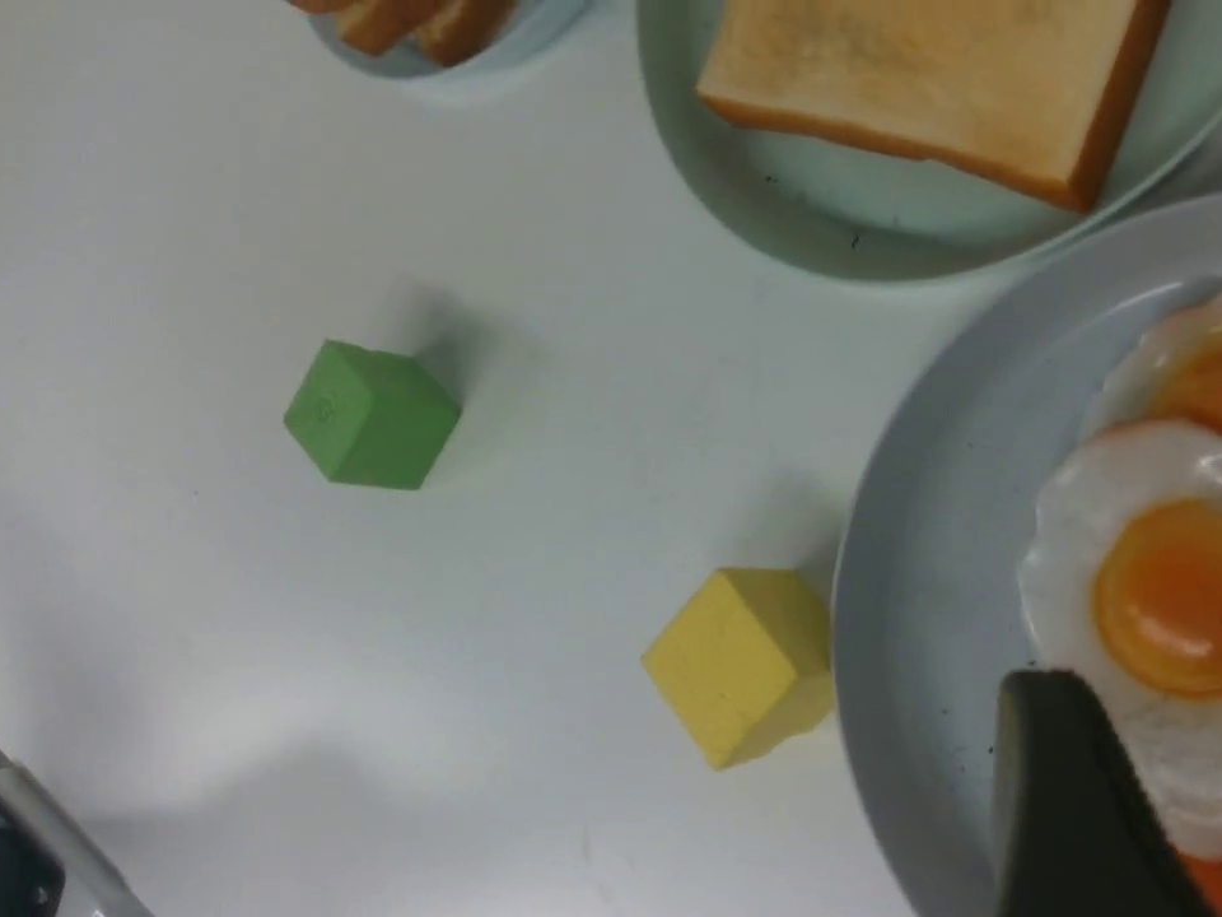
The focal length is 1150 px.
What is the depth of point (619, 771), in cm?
33.8
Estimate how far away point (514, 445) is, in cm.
37.4
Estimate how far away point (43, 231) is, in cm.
56.8
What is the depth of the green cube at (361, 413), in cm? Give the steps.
Real size ≈ 4.9 cm
Edge pixels: (302, 382), (438, 454)
Apparent size = √((438 − 302)² + (454 − 382)²) = 154 px
Depth = focal length × real size ÷ apparent size = 1150 × 4.9 ÷ 154 = 36.6 cm
